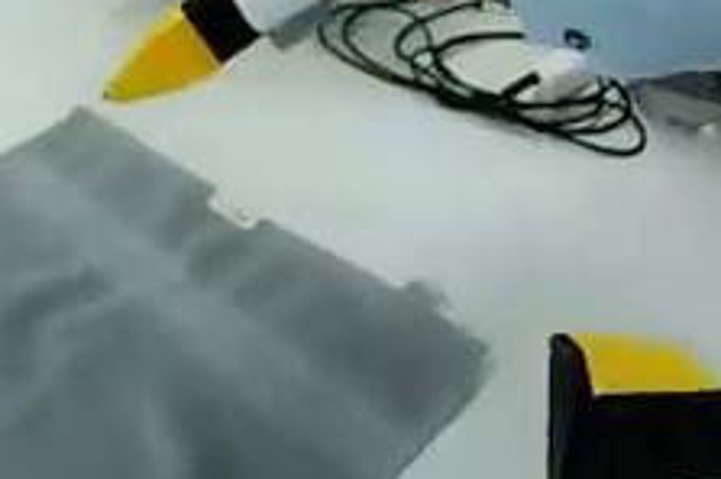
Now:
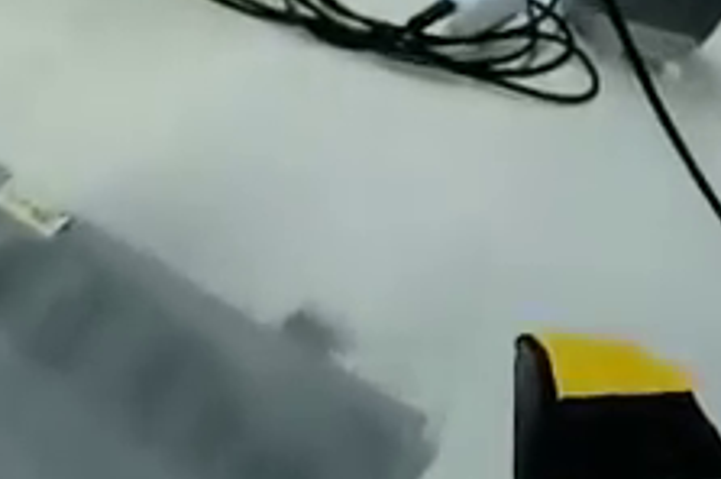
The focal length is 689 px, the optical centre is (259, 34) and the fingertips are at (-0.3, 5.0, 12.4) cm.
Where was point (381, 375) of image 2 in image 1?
[466, 320]
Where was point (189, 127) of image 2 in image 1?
[343, 161]
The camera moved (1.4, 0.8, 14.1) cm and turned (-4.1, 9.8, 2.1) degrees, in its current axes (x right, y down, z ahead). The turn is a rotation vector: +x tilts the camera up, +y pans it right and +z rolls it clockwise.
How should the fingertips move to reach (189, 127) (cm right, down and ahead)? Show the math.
Match in image 1: (343, 161)
Lens distortion: too large to triangulate
Depth ≈ 32.9 cm
Right of the camera = (x - centre x) × depth / focal length = (189 - 259) × 32.9 / 689 = -3.3 cm
Down from the camera = (y - centre y) × depth / focal length = (127 - 34) × 32.9 / 689 = 4.4 cm
From the fingertips = (right, down, depth) - fingertips = (-3.3, 4.4, 32.9) - (-0.3, 5.0, 12.4) = (-3.0, -0.6, 20.5) cm
Between the fingers? no
